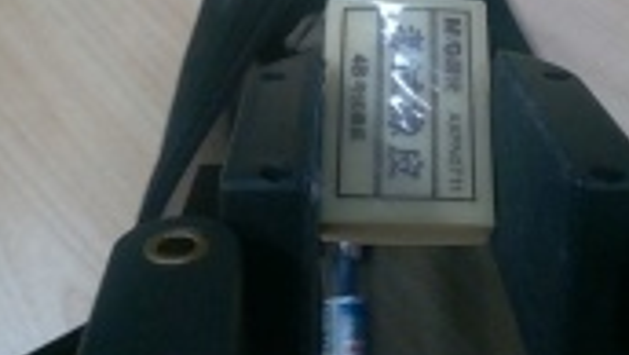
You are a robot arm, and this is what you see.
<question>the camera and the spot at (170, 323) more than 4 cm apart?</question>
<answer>Yep</answer>
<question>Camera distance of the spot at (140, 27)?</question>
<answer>It's roughly 26.3 cm from the lens.</answer>
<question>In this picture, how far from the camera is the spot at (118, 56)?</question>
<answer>The camera is 26.0 cm from the spot at (118, 56).</answer>
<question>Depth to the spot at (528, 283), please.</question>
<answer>I'd estimate 8.8 cm.</answer>
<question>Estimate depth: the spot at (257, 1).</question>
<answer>Around 18.0 cm.</answer>
